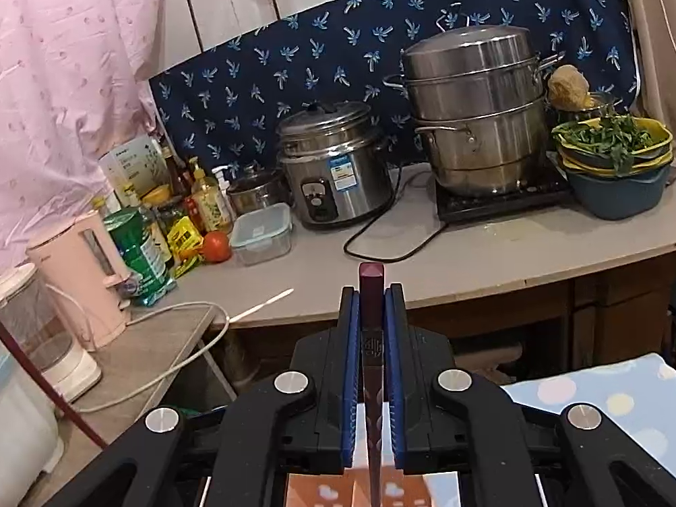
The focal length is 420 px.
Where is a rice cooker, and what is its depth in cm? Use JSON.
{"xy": [331, 144], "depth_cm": 91.1}
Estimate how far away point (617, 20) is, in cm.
87.5
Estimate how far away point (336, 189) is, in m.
0.924
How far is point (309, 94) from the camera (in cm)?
114.6
